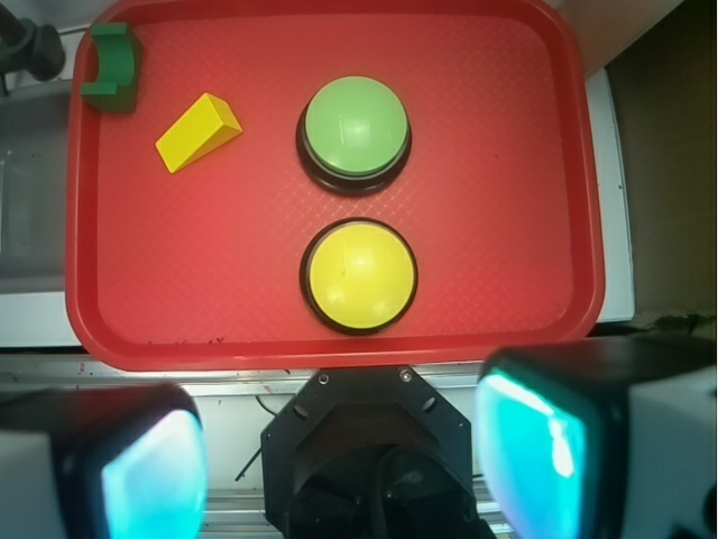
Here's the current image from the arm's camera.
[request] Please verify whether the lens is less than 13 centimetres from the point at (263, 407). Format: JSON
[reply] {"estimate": false}
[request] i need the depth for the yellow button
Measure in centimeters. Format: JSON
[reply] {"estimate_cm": 25.1}
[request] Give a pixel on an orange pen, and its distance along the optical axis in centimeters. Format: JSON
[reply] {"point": null, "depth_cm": null}
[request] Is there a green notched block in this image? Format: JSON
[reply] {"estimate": true}
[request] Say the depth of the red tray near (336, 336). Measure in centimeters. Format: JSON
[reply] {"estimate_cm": 28.6}
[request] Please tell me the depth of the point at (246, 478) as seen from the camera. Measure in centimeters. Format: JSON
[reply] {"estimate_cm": 28.1}
